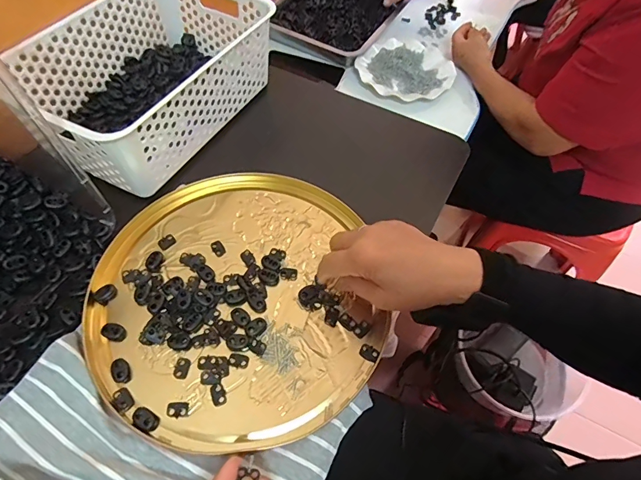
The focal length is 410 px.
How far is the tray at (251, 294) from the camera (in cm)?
41.9
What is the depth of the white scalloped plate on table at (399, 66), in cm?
79.0
